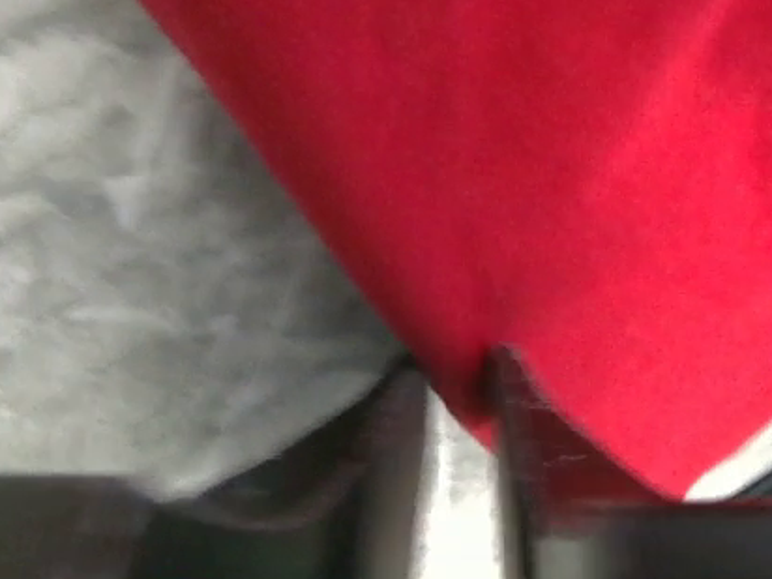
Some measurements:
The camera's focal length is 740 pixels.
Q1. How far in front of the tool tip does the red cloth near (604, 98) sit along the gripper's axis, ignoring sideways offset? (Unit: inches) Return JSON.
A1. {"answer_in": 1}

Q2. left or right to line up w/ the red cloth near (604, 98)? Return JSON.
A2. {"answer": "right"}

